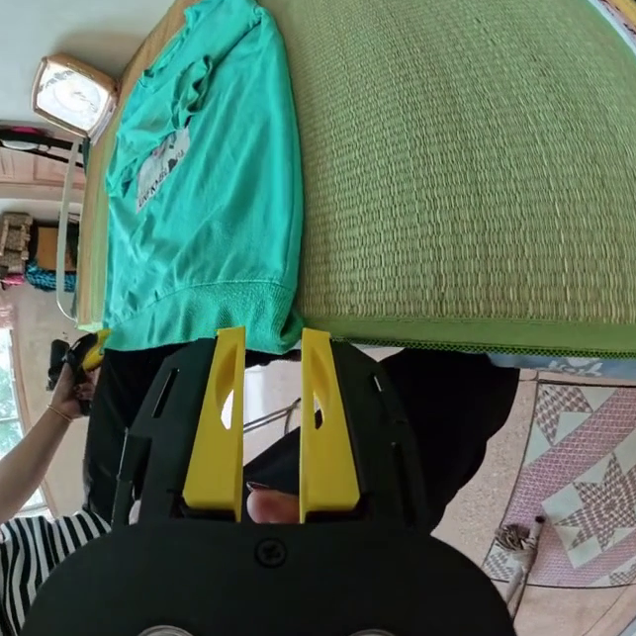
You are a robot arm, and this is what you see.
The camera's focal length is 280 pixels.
How far away from the viewer does the point at (162, 224) sit? Tell me briefly.
Close to 35.4 cm.
What distance is the point at (301, 286) from the camera at? Tell me briefly.
Roughly 20.9 cm.
For the point at (213, 418) and the point at (89, 323), which is farther from the camera? Answer in a sentence.
It's the point at (89, 323).
How far back from the lens is the point at (467, 243)? Answer in a sentence.
It's 14.3 cm away.
Depth of the point at (282, 194) from the viewer? Answer in a sentence.
I'd estimate 21.1 cm.
Could you tell me how far apart the point at (213, 418) and the point at (282, 194) really are? Tell me briefly.
18.9 cm or so.
